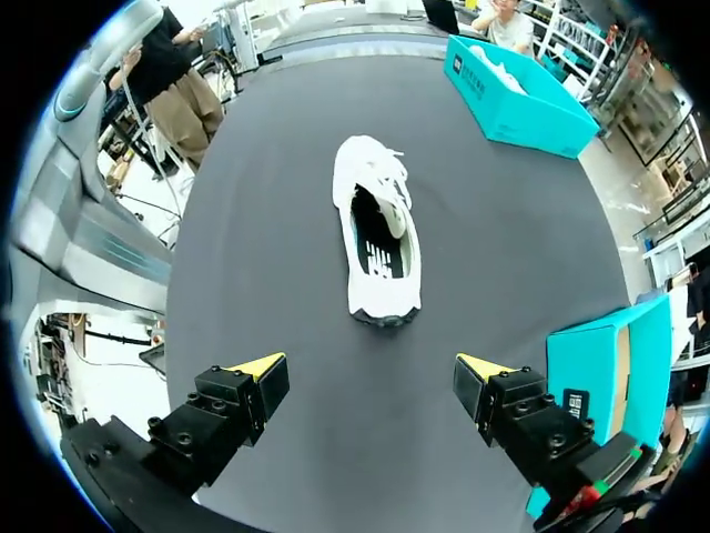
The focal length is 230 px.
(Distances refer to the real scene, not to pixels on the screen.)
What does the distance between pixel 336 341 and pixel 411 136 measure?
1.275ft

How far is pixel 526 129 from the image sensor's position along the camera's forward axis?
13.40 inches

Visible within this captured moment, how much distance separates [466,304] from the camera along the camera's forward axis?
30.0cm

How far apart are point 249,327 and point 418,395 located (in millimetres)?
254

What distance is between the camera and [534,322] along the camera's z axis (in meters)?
0.287

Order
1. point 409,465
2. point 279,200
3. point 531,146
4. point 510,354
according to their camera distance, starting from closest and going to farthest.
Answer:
point 409,465 → point 510,354 → point 279,200 → point 531,146

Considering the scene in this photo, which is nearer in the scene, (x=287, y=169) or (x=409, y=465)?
(x=409, y=465)

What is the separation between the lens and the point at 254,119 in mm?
440

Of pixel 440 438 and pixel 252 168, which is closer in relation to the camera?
pixel 440 438

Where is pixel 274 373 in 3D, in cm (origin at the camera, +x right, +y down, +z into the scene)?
(-4.7, 4.8, 9.7)

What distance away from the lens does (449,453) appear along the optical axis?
23.9 cm

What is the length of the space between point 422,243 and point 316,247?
0.498 feet

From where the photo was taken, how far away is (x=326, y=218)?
343mm

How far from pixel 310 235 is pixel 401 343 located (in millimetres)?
200

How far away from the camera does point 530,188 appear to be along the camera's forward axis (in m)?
0.357

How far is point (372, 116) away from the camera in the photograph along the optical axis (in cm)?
41.5

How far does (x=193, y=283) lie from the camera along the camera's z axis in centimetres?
32.1

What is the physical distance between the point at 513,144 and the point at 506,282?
0.332 m

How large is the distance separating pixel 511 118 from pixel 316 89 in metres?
0.481

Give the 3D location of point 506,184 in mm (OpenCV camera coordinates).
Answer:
(248, -163, 358)

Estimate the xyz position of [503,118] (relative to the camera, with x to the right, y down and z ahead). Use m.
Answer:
(0.254, -0.301, 0.326)

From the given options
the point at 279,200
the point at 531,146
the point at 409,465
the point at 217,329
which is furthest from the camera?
the point at 531,146

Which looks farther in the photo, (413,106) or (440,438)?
(413,106)
